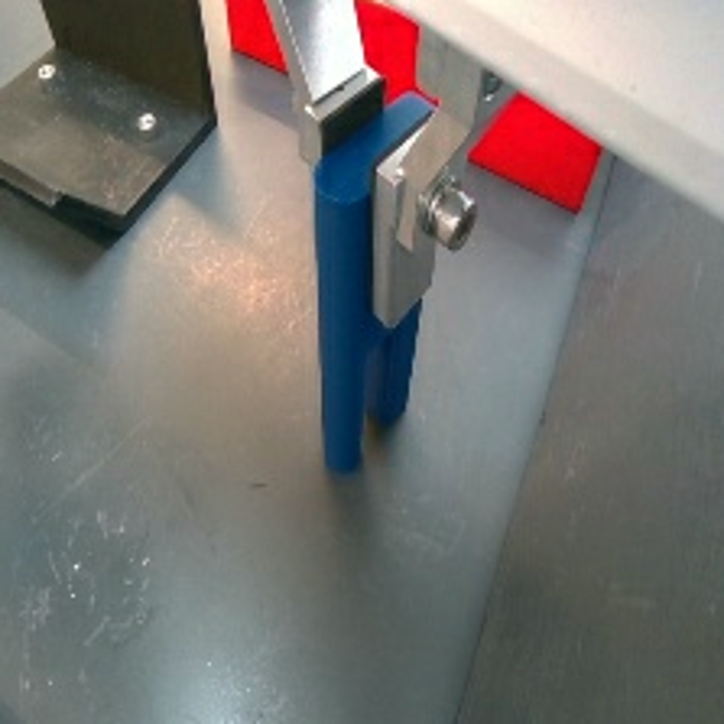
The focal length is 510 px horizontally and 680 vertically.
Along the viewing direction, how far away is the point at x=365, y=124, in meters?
approximately 0.139m
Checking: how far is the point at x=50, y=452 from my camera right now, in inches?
approximately 7.6in
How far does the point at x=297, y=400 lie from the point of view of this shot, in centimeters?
approximately 20.9cm
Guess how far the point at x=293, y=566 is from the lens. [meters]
approximately 0.179m
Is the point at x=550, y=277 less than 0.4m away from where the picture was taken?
yep
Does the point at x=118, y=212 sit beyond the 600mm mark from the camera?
nope
